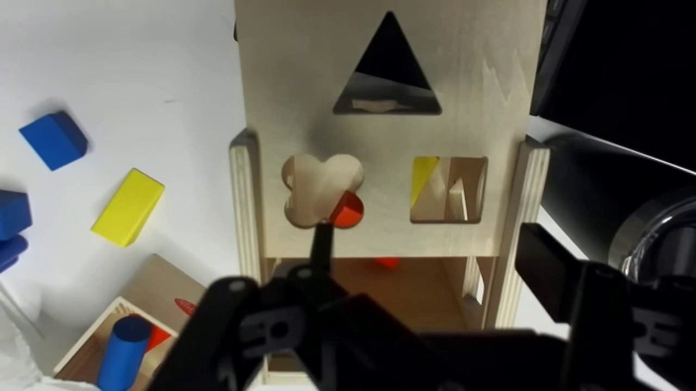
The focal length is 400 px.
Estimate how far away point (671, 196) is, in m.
0.19
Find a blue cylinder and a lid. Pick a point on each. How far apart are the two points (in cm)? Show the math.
Blue cylinder: pixel (125, 352), depth ≈ 32.4 cm
Lid: pixel (380, 135), depth ≈ 18.3 cm
Offset in the image plane ≈ 25.0 cm
Depth offset = 32.4 - 18.3 = 14.1 cm
Straight-line distance = √(offset in the image plane² + depth offset²) = √(25.0² + 14.1²) = 28.7 cm
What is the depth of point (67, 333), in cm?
39.4
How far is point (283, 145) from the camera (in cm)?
18.3
